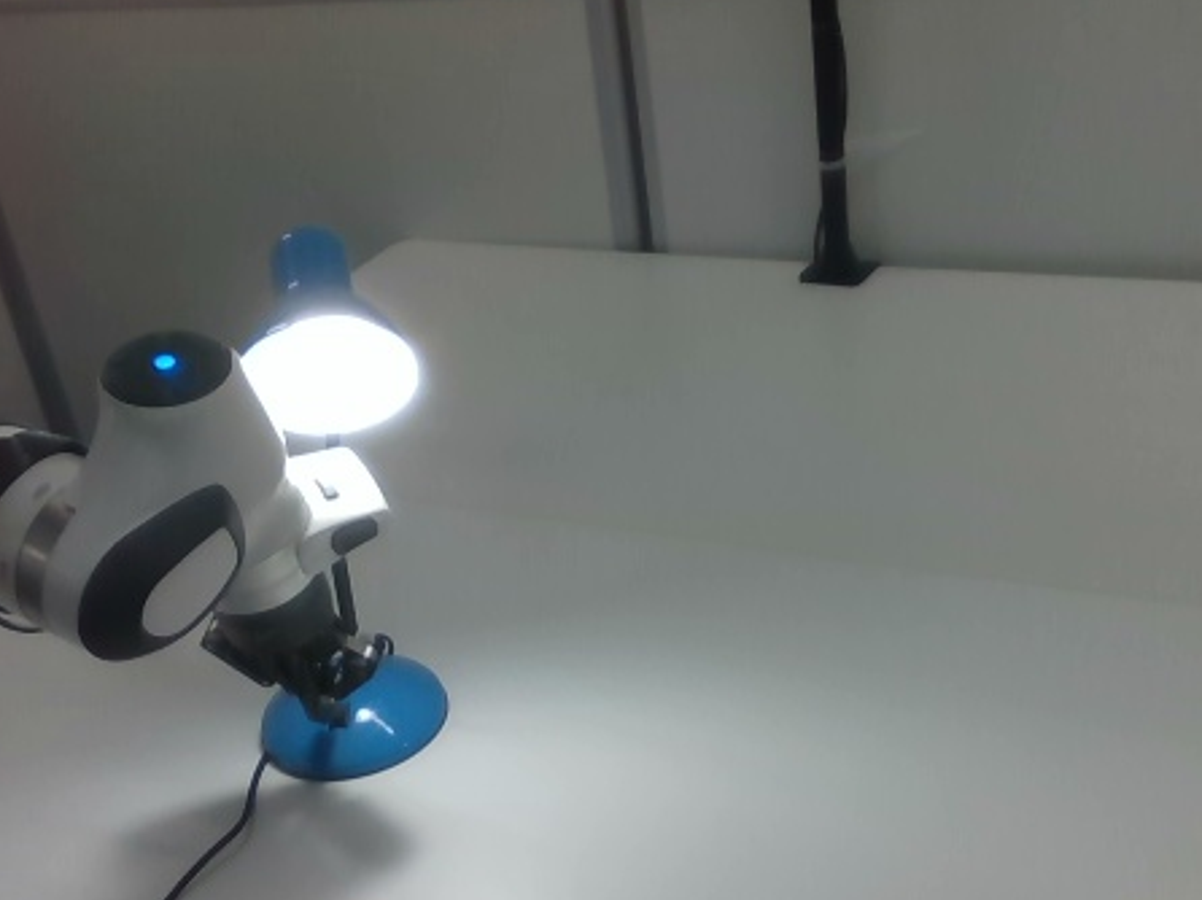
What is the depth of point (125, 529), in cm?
86.4
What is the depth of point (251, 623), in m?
1.02
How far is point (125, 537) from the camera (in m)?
0.86
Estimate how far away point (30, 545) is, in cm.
87.0
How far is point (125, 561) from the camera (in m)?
0.86
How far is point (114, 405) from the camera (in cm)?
87.1
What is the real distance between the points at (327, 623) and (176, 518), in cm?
20.1
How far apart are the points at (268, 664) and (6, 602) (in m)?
0.23
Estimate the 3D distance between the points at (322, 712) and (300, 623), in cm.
13.5
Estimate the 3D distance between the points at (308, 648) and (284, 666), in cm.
3.8
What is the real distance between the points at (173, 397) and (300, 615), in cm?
20.5
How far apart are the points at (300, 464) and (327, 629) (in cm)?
11.1
